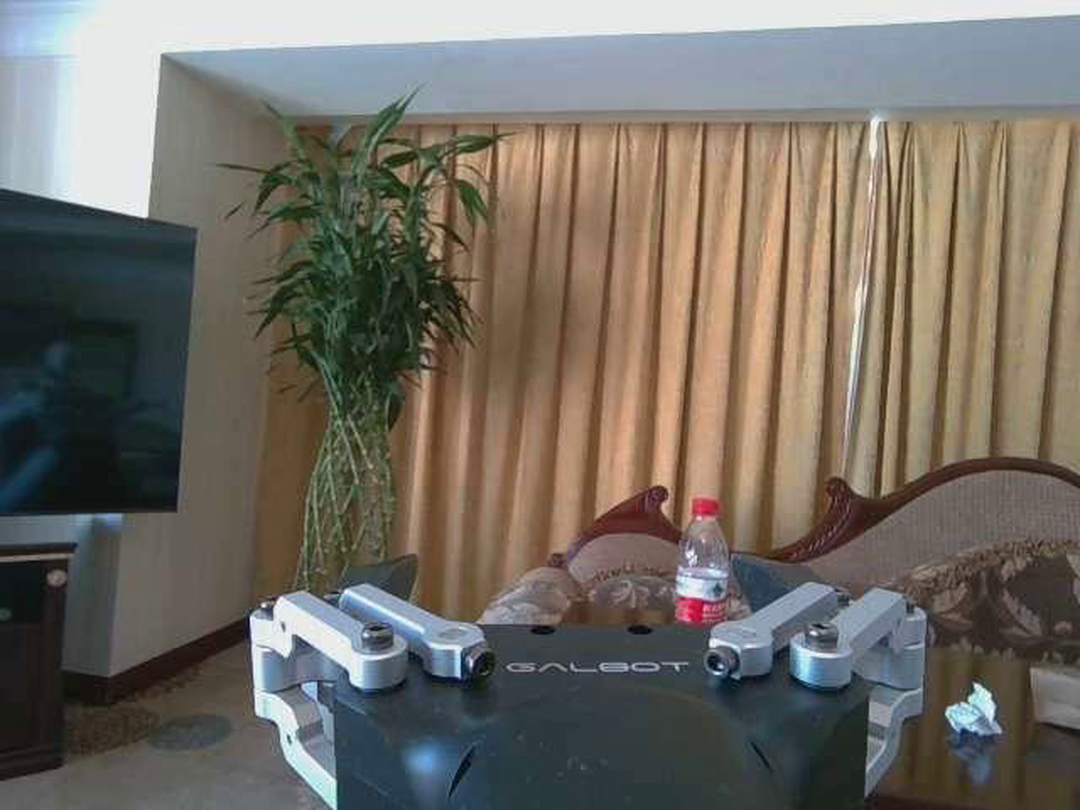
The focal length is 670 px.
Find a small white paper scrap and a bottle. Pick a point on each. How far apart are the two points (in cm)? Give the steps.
Small white paper scrap: pixel (972, 716), depth ≈ 67.8 cm
Bottle: pixel (702, 549), depth ≈ 79.8 cm
Difference in the image plane ≈ 29.1 cm
Depth difference = 79.8 - 67.8 = 12.0 cm
Total distance = sqrt(difference in the image plane^2 + depth difference^2) = sqrt(29.1^2 + 12.0^2) = 31.5 cm
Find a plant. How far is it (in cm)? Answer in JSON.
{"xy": [365, 294], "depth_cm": 214.6}
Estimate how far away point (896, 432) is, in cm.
260.1
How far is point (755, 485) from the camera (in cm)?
266.2
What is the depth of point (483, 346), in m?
2.896
